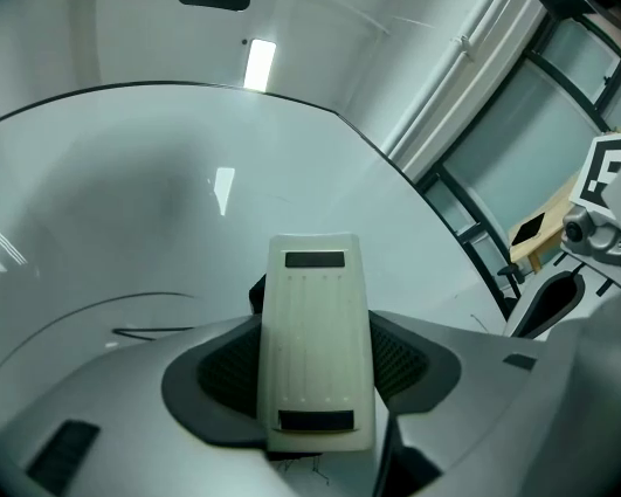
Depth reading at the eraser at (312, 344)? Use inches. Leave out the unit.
3.6
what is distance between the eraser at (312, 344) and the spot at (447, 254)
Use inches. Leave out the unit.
13.7
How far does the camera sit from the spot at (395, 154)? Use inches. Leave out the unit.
65.9
